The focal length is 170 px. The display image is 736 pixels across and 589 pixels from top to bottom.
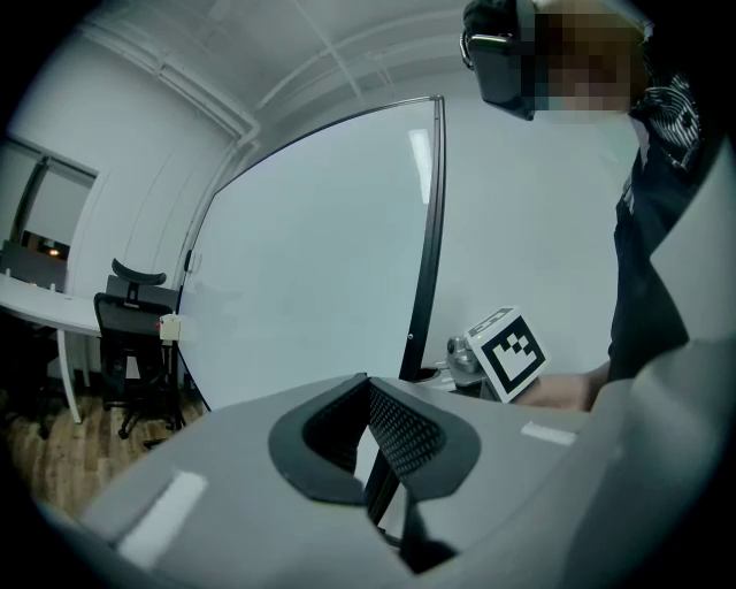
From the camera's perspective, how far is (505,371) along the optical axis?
13.1 centimetres

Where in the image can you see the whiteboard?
(309, 266)

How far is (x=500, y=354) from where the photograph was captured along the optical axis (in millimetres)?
135

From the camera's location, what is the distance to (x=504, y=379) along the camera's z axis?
12.9 centimetres
